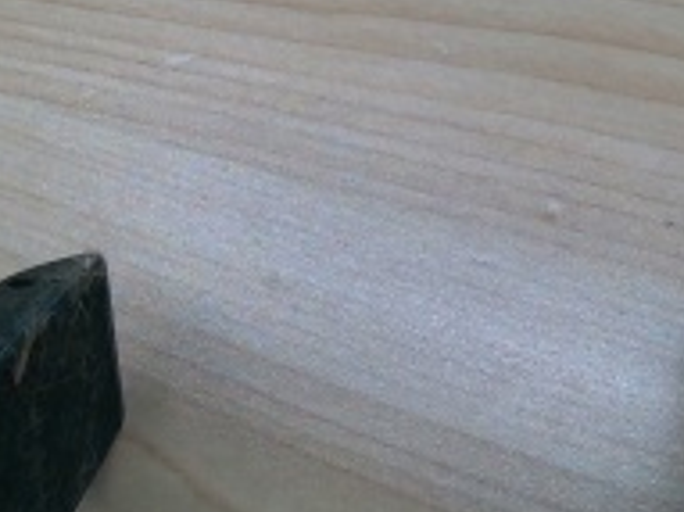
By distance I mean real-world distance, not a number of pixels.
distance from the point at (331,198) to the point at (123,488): 1.9 in
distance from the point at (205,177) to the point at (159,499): 1.9 in
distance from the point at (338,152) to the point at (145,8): 1.8 in
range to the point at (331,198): 4.6 in
